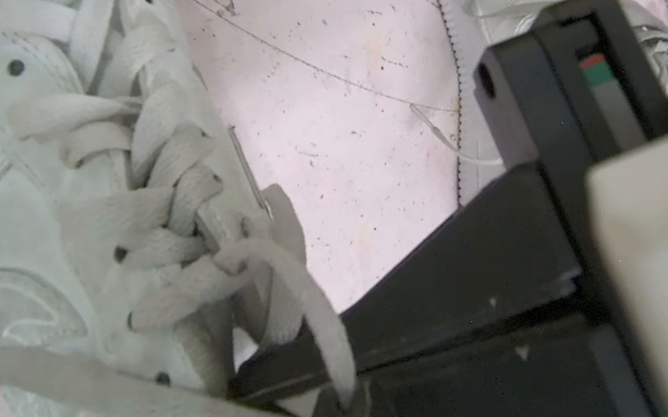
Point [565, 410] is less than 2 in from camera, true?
No
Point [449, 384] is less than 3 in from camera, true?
No
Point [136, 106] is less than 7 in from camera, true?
Yes
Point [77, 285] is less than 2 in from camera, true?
No
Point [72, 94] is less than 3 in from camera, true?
No
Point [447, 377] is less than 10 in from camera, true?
Yes
